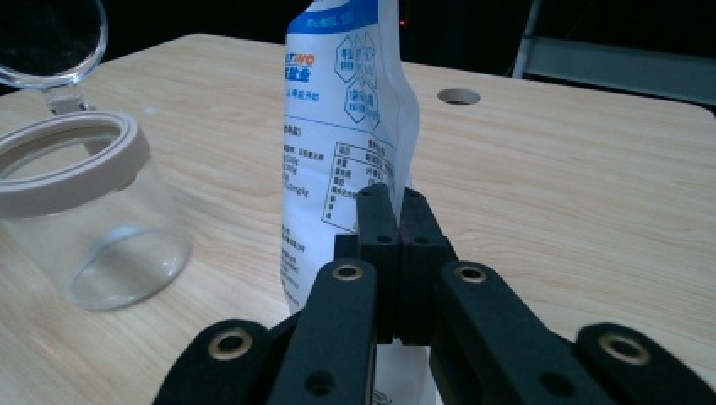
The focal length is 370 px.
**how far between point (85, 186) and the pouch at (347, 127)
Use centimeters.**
14

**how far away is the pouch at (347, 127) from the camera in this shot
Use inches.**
5

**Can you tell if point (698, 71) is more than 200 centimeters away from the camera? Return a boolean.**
False

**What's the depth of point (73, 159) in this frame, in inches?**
8

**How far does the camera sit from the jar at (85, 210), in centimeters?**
18

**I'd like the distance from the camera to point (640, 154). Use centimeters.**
32

